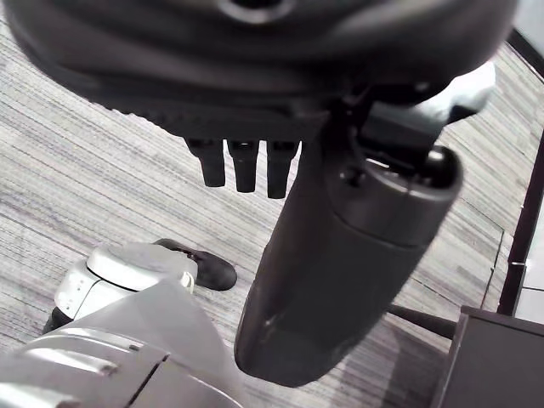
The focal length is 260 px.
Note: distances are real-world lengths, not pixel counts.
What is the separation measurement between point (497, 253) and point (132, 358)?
1148mm

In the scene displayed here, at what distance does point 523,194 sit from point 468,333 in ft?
2.673

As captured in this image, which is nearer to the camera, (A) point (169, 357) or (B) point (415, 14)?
(B) point (415, 14)

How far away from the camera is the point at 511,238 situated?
0.903 metres

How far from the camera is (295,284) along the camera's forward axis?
74mm

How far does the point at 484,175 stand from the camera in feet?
2.933

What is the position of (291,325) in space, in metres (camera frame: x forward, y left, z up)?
(0.082, -0.006, -0.036)

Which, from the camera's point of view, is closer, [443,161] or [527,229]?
[443,161]

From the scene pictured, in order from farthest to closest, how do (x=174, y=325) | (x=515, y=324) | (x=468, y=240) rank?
(x=468, y=240) → (x=515, y=324) → (x=174, y=325)

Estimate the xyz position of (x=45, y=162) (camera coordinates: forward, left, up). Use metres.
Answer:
(0.524, 0.473, 0.109)

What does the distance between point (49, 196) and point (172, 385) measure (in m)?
0.608

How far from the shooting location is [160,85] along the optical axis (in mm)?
46

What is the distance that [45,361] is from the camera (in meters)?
0.083

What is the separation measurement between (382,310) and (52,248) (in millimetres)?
654

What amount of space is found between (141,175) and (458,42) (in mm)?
630

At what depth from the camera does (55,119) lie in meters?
0.535

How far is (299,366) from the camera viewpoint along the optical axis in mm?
94

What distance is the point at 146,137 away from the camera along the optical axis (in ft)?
1.915

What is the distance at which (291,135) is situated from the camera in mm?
66

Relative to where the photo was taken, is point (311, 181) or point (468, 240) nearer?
point (311, 181)

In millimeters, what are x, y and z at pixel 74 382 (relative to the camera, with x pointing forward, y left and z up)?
(78, 62, -53)

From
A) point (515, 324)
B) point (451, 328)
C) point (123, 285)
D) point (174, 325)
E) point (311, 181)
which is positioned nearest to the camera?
point (311, 181)

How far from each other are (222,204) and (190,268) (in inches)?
12.69
